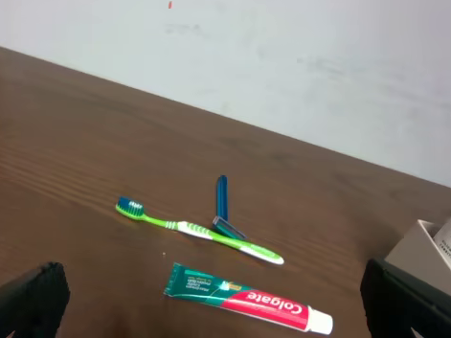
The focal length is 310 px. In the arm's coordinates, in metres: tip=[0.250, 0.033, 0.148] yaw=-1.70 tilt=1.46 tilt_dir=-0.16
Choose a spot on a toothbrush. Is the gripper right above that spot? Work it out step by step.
Toothbrush: pixel (129, 208)
Spot straight below the gripper: below the picture
Error right in the picture ≈ -0.043 m
Error up in the picture ≈ 0.191 m
Picture right, in the arm's axes = (cos(yaw), sin(yaw)) = (cos(-1.70), sin(-1.70)) = (-0.129, -0.992)
Picture up, in the arm's axes = (-sin(yaw), cos(yaw)) = (0.992, -0.129)
Move = error right × picture right + error up × picture up = -0.043 × (-0.129, -0.992) + 0.191 × (0.992, -0.129) = (0.195, 0.018) m
Target = tip + move = (0.250, 0.033) + (0.195, 0.018) = (0.445, 0.051) m
Distance to move = √(0.195² + 0.018²) = 0.196 m
Lined up (within 0.02 m)? 0.196 ≥ 0.02, so no
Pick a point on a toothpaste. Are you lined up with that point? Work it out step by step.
Toothpaste: pixel (192, 285)
Spot straight below the gripper: below the picture
Error right in the picture ≈ 0.029 m
Error up in the picture ≈ 0.109 m
Picture right, in the arm's axes = (cos(yaw), sin(yaw)) = (cos(-1.70), sin(-1.70)) = (-0.129, -0.992)
Picture up, in the arm's axes = (-sin(yaw), cos(yaw)) = (0.992, -0.129)
Move = error right × picture right + error up × picture up = 0.029 × (-0.129, -0.992) + 0.109 × (0.992, -0.129) = (0.104, -0.043) m
Target = tip + move = (0.250, 0.033) + (0.104, -0.043) = (0.354, -0.010) m
Distance to move = √(0.104² + (-0.043)²) = 0.113 m
Lined up (within 0.02 m)? 0.113 ≥ 0.02, so no
